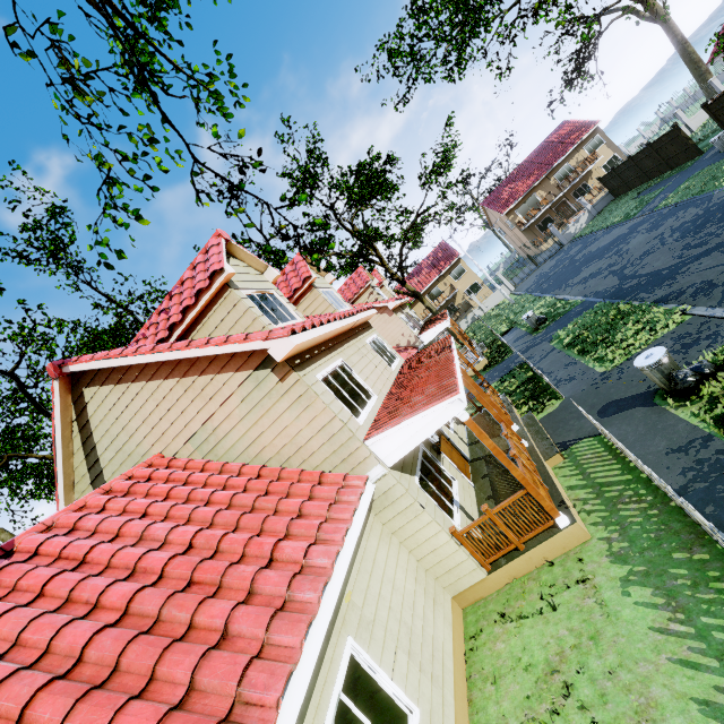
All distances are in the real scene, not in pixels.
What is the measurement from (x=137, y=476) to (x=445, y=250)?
48339mm

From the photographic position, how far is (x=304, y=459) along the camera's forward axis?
24.1 feet

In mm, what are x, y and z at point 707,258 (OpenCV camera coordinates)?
(11292, -3382, 11828)

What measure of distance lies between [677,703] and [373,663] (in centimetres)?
342

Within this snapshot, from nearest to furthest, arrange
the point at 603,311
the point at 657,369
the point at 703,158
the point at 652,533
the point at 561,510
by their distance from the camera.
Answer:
the point at 652,533, the point at 561,510, the point at 657,369, the point at 603,311, the point at 703,158

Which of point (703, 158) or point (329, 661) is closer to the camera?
point (329, 661)

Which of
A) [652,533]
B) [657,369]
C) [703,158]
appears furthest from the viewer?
[703,158]

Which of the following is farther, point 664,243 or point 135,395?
point 664,243

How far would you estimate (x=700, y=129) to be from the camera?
2947 cm

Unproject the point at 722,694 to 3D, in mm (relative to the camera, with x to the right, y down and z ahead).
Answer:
(3758, 3463, 3775)

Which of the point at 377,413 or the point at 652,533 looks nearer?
the point at 652,533

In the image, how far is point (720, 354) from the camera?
7641 millimetres

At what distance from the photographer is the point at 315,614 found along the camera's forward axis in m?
4.09

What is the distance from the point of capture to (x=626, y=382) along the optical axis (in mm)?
9492

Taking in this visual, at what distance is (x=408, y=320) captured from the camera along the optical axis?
23.7 metres

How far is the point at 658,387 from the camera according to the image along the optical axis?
8.41 metres

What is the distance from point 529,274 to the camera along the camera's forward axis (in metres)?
37.5

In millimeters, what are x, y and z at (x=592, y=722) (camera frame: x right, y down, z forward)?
(2705, 4234, 4254)

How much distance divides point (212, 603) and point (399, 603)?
10.6ft

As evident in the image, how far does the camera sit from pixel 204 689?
3348 mm

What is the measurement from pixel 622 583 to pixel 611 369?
691cm

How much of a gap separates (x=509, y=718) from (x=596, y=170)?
172 feet

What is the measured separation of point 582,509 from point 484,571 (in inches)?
89.5
